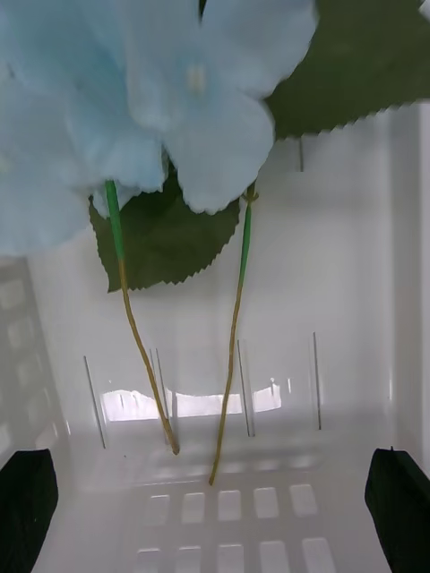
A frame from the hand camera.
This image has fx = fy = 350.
Quick one: depth of the point at 57,519? Roughly is fine. Spell it out.
Twenty-four centimetres
Looking at this photo, what's the depth of the point at 365,319? Roughly is fine. Spell it out.
Twenty-three centimetres
does the point at 222,508 sit further than 18 centimetres away from the lens
Yes
Compute the depth of the point at 124,272 in camera coordinates. Roughly is fine. Spell it out.
Twenty centimetres
Quick one: depth of the point at 20,417? Roughly is fine. Spell it out.
Twenty-one centimetres
